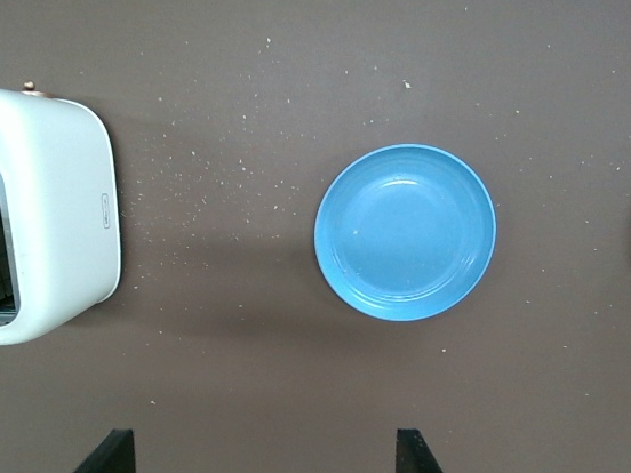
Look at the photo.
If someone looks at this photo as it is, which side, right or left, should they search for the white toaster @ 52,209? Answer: left
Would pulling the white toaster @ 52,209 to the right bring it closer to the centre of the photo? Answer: yes
